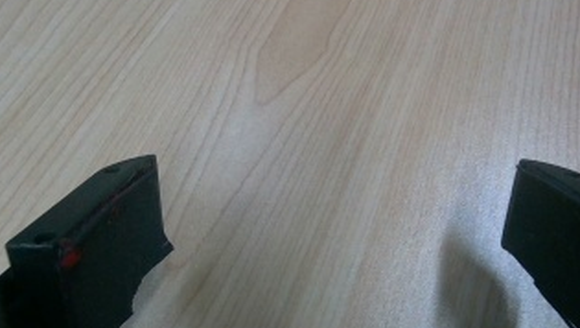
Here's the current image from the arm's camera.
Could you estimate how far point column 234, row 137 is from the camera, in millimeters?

Depth: 129 mm.

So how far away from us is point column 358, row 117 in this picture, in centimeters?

Somewhere near 13.0 cm.

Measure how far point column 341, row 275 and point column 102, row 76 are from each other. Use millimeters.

About 110 mm.

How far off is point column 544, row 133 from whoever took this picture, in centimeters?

Estimated at 12.3 cm.

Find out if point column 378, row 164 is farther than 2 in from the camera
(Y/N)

Y

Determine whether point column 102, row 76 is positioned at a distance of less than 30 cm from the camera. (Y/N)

Y

